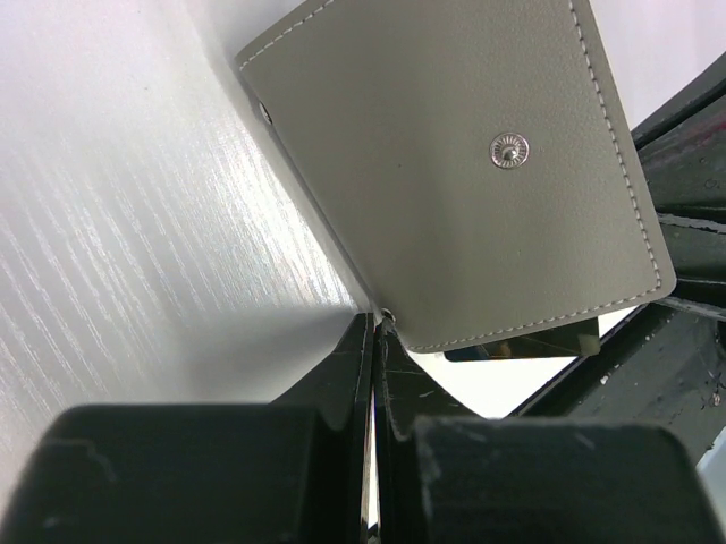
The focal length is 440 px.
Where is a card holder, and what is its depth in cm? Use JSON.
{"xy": [455, 135], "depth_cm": 10.9}
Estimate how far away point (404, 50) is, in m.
0.102
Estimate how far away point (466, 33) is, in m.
0.097
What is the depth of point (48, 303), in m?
0.105
